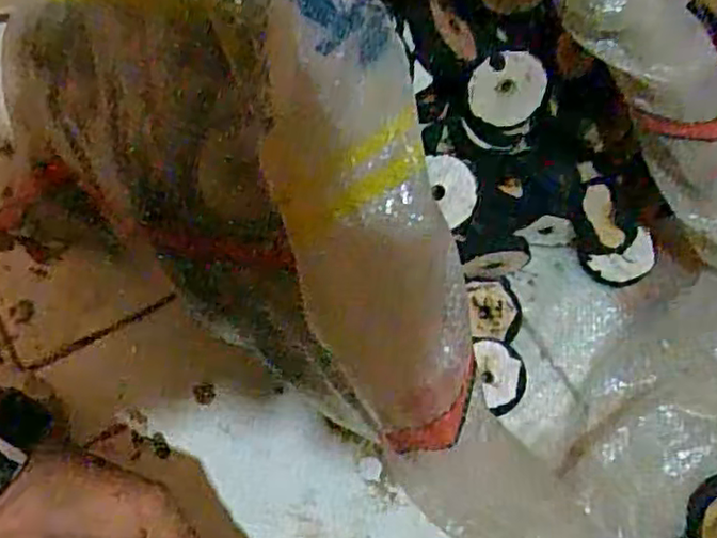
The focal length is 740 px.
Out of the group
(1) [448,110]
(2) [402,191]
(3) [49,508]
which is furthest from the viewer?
(1) [448,110]

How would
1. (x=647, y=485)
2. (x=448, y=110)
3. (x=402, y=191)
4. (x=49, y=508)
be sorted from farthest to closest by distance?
(x=448, y=110), (x=647, y=485), (x=49, y=508), (x=402, y=191)

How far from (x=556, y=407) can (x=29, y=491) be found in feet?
1.018

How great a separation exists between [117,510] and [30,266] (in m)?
0.221

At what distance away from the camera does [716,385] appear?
43.1cm

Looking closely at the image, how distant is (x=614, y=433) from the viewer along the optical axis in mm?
424

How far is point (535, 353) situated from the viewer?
0.487m

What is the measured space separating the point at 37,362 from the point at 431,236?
0.316 metres

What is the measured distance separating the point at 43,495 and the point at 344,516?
6.88 inches

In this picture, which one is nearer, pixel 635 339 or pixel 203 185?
pixel 203 185

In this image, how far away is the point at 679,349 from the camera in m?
0.449

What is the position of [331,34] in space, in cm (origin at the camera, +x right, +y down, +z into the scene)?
(-1.1, -9.1, 28.6)

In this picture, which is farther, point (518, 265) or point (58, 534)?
point (518, 265)

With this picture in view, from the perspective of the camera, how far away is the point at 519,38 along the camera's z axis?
0.433 meters

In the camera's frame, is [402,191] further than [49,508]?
No

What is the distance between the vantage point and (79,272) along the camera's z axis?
0.516 m

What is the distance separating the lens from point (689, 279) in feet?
1.522

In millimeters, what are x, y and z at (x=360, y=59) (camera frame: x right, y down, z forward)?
(1, -82, 286)

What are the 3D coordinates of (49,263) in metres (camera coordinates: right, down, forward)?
(-0.214, -0.004, 0.517)

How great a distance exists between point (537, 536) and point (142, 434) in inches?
9.78

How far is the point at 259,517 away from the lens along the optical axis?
450 millimetres

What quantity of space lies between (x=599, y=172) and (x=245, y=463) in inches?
11.58

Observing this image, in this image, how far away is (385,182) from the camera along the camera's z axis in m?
0.289
